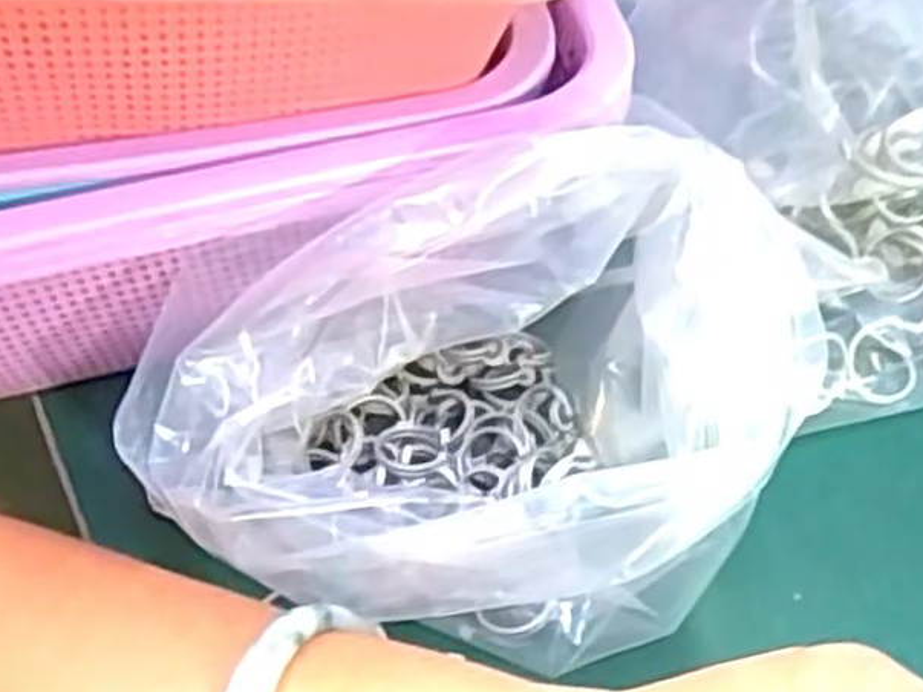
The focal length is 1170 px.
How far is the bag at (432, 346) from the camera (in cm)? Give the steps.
Edge pixels: (122, 401), (819, 401)
Real size ≈ 17.9 cm
Size in the image = 819 − 122 = 697 px
Distance from the camera = focal length × real size ÷ size in the image = 1170 × 17.9 ÷ 697 = 30.0 cm
